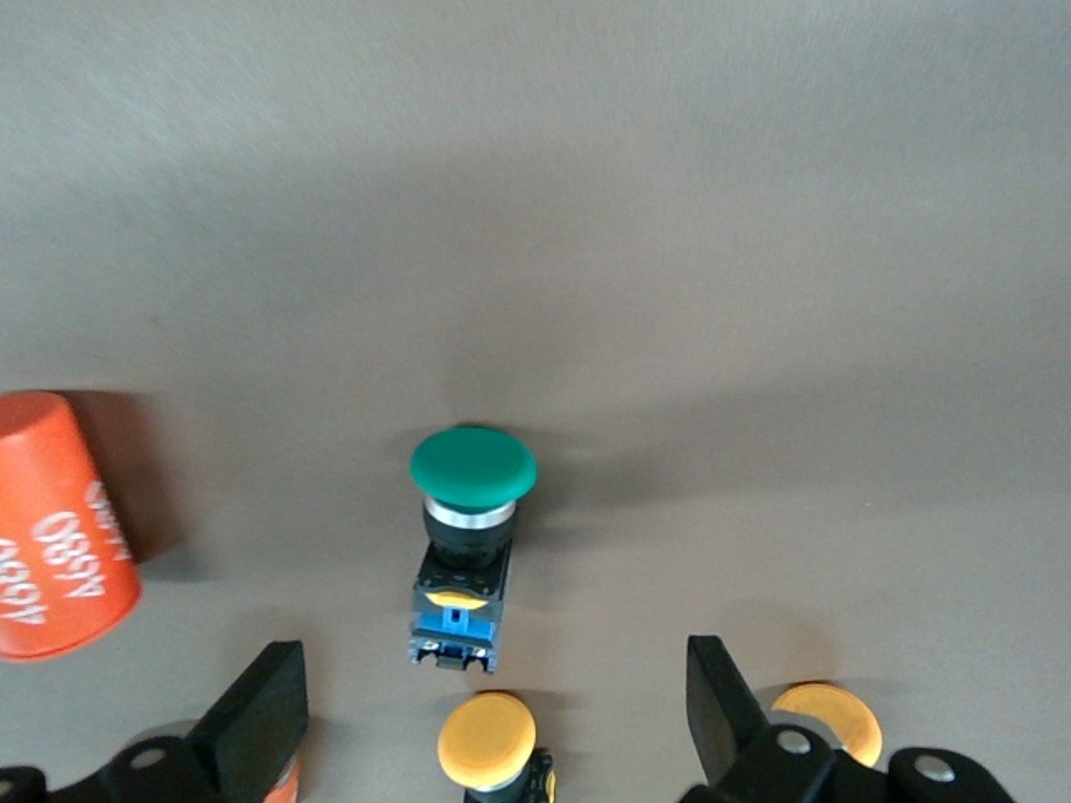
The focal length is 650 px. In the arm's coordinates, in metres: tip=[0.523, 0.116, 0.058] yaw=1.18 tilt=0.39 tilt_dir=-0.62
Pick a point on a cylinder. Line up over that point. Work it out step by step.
Cylinder: pixel (69, 576)
Going straight down, the gripper lands at: (527, 498)
Gap right in the picture ≈ -0.148 m
Gap up in the picture ≈ -0.012 m
Picture right, in the arm's axes = (cos(yaw), sin(yaw)) = (cos(1.18), sin(1.18)) = (0.381, 0.925)
Picture up, in the arm's axes = (-sin(yaw), cos(yaw)) = (-0.925, 0.381)
Move = gap right × picture right + gap up × picture up = -0.148 × (0.381, 0.925) + (-0.012) × (-0.925, 0.381) = (-0.045, -0.141) m
Target = tip + move = (0.523, 0.116) + (-0.045, -0.141) = (0.478, -0.025) m
Distance to move = √((-0.045)² + (-0.141)²) = 0.148 m
Lined up before moving (within 0.02 m)? 0.148 ≥ 0.02, so no
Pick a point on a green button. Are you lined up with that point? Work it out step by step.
Green button: pixel (466, 467)
Going straight down, the gripper lands at: (527, 498)
Gap right in the picture ≈ -0.015 m
Gap up in the picture ≈ 0.026 m
Picture right, in the arm's axes = (cos(yaw), sin(yaw)) = (cos(1.18), sin(1.18)) = (0.381, 0.925)
Picture up, in the arm's axes = (-sin(yaw), cos(yaw)) = (-0.925, 0.381)
Move = gap right × picture right + gap up × picture up = -0.015 × (0.381, 0.925) + 0.026 × (-0.925, 0.381) = (-0.030, -0.004) m
Target = tip + move = (0.523, 0.116) + (-0.030, -0.004) = (0.493, 0.112) m
Distance to move = √((-0.030)² + (-0.004)²) = 0.030 m
Lined up (within 0.02 m)? 0.030 ≥ 0.02, so no
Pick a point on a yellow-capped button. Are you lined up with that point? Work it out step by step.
Yellow-capped button: pixel (489, 735)
Going straight down, the gripper lands at: (527, 498)
Gap right in the picture ≈ -0.016 m
Gap up in the picture ≈ -0.098 m
Picture right, in the arm's axes = (cos(yaw), sin(yaw)) = (cos(1.18), sin(1.18)) = (0.381, 0.925)
Picture up, in the arm's axes = (-sin(yaw), cos(yaw)) = (-0.925, 0.381)
Move = gap right × picture right + gap up × picture up = -0.016 × (0.381, 0.925) + (-0.098) × (-0.925, 0.381) = (0.085, -0.052) m
Target = tip + move = (0.523, 0.116) + (0.085, -0.052) = (0.608, 0.064) m
Distance to move = √(0.085² + (-0.052)²) = 0.100 m
Lined up (within 0.02 m)? 0.100 ≥ 0.02, so no
